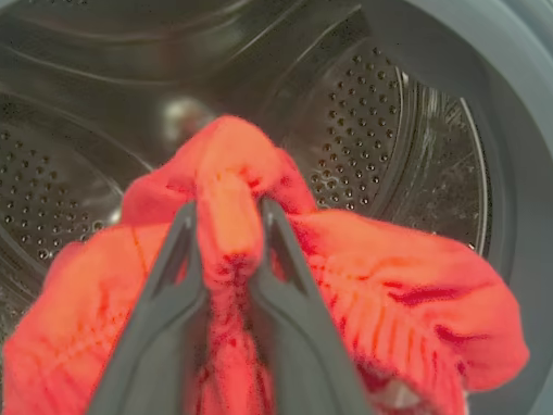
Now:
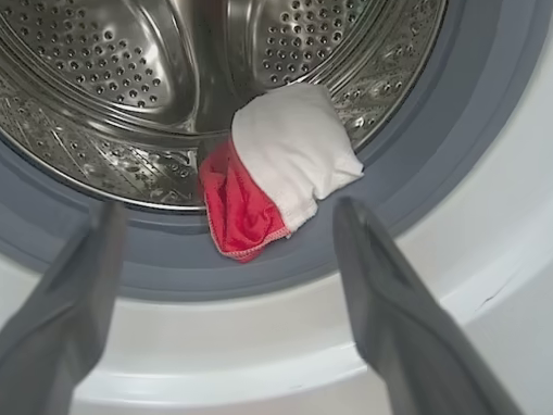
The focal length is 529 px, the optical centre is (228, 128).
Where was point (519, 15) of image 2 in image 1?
out of view
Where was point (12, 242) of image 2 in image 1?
out of view
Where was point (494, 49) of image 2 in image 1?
out of view
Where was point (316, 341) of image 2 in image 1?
out of view
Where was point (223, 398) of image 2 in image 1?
out of view
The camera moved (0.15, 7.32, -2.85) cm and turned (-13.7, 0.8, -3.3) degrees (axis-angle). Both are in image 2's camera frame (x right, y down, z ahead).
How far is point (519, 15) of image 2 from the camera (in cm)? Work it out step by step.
Match in image 1: out of view, so can't triangulate
Depth by eye ≈ 24.0 cm
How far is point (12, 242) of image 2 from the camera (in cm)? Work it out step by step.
Match in image 1: out of view, so can't triangulate
Depth by eye ≈ 27.8 cm
